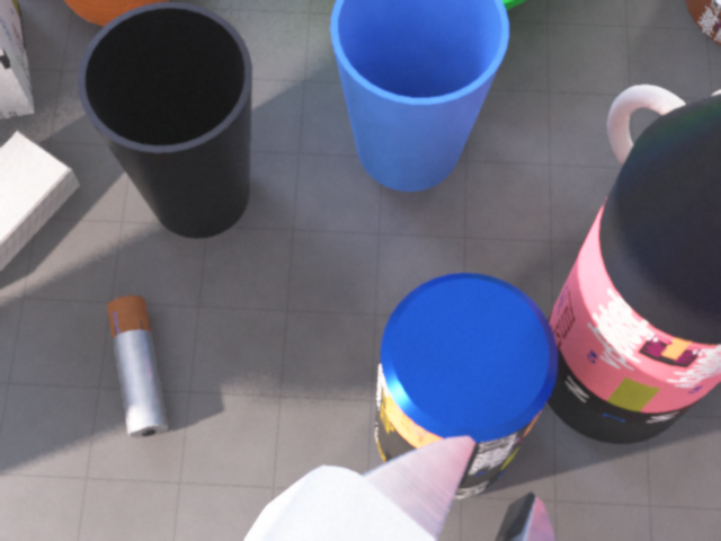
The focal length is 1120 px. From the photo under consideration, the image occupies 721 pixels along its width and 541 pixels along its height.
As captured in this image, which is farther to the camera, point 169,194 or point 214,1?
point 214,1

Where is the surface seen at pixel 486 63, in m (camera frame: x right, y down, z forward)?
(0.057, -0.094, 0.510)

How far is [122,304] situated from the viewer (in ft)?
1.733

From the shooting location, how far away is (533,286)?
55.2 cm

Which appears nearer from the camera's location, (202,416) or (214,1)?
(202,416)

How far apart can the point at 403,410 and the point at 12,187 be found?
0.822 ft

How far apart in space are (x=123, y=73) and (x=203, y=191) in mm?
63

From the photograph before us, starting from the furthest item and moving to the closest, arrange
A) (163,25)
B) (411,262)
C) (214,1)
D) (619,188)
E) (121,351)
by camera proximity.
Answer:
(214,1) → (411,262) → (121,351) → (163,25) → (619,188)

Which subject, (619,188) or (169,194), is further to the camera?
(169,194)

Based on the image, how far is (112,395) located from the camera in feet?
1.741

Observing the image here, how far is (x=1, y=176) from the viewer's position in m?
0.550

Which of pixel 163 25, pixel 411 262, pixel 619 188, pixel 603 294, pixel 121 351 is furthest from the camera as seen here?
pixel 411 262

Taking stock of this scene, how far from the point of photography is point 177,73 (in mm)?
518

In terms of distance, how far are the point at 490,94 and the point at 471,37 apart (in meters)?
0.076

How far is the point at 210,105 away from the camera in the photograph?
1.763ft

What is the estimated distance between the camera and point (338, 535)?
0.288 meters

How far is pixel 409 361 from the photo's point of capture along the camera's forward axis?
410 mm

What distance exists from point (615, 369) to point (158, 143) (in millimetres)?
253

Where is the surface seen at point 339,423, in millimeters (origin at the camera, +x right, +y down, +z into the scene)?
(-10, 72, 526)

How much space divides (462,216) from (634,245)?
0.690 ft

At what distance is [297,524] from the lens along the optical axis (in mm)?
288

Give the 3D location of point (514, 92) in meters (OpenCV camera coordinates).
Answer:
(0.082, -0.094, 0.593)

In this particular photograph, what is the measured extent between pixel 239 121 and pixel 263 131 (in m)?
0.118
